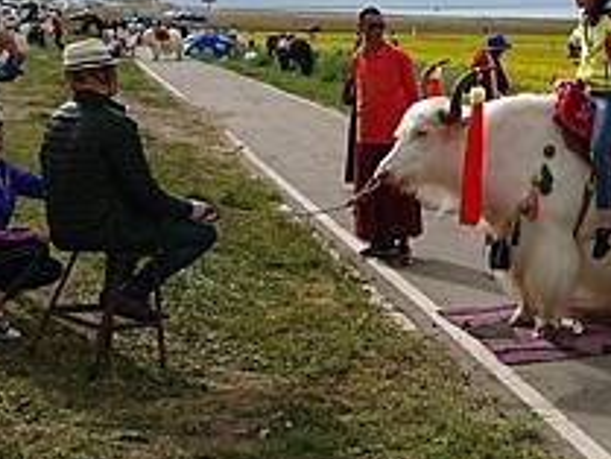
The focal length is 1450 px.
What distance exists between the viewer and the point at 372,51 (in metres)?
11.1

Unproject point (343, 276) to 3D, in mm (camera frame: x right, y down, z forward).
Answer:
(260, 315, 9850)

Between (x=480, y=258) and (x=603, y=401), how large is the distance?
391 centimetres

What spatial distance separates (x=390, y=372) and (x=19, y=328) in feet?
6.77

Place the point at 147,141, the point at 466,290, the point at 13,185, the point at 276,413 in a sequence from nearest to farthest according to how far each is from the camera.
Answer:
the point at 276,413 < the point at 13,185 < the point at 466,290 < the point at 147,141

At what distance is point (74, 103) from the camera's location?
706cm

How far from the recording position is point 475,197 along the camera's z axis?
8.23m

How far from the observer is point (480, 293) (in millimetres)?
9424

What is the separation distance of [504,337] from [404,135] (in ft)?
4.62

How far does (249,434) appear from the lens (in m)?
6.30

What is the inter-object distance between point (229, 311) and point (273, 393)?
1.72 meters

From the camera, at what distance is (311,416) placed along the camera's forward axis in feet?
21.5

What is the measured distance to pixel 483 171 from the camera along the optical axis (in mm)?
8303

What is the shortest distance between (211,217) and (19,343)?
1.25 meters

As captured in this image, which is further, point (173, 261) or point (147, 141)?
point (147, 141)

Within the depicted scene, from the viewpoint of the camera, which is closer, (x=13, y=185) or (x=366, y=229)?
(x=13, y=185)

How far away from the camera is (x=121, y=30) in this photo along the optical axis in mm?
52949

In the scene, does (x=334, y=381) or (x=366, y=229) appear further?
(x=366, y=229)

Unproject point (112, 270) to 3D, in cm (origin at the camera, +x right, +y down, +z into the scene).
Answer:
(-91, 19, 715)

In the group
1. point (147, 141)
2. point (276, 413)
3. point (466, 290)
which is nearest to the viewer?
point (276, 413)

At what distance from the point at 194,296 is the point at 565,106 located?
2493 mm

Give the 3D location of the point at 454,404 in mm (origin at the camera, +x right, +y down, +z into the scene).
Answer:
(688, 812, 6712)

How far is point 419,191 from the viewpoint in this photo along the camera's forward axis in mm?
8695
